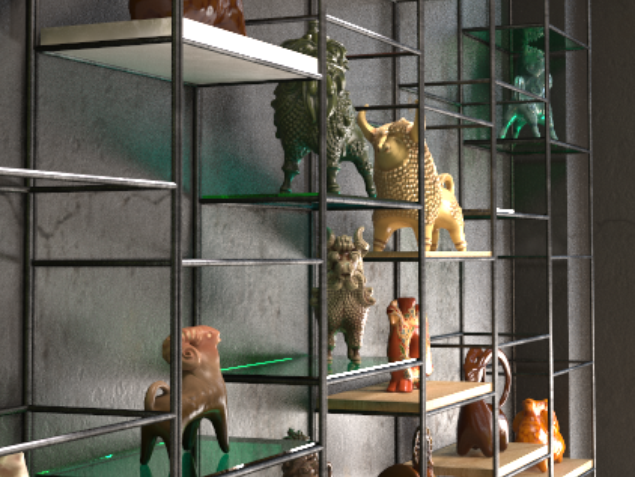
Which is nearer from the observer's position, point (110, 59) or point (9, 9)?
point (9, 9)

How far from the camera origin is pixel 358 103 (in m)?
3.25

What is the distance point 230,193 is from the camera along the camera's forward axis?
8.78ft

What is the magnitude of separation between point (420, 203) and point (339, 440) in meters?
0.63

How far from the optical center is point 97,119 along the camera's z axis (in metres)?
2.27

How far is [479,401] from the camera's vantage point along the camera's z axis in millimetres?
3516

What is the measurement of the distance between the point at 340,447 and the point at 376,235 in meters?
0.50

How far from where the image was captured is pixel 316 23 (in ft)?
8.65

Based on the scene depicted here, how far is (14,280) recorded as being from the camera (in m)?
2.08

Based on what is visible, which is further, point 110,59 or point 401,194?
point 401,194

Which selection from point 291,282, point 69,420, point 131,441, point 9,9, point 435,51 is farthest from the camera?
point 435,51

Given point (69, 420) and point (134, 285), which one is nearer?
point (69, 420)

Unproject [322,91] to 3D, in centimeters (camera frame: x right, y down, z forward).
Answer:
(1, -27, 243)

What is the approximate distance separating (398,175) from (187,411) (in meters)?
1.01

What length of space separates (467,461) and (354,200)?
1.19 meters

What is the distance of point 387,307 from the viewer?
306 centimetres

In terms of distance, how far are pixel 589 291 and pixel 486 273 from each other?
1.93 feet

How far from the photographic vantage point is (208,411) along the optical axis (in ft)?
7.34

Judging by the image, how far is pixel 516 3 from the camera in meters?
4.37

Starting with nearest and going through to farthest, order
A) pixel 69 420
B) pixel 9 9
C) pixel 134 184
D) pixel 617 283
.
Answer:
1. pixel 134 184
2. pixel 9 9
3. pixel 69 420
4. pixel 617 283

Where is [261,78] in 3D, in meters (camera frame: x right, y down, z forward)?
(-0.10, -0.30, 2.47)

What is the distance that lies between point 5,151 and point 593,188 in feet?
9.43

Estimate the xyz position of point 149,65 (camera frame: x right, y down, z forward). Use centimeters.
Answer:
(-29, -30, 230)
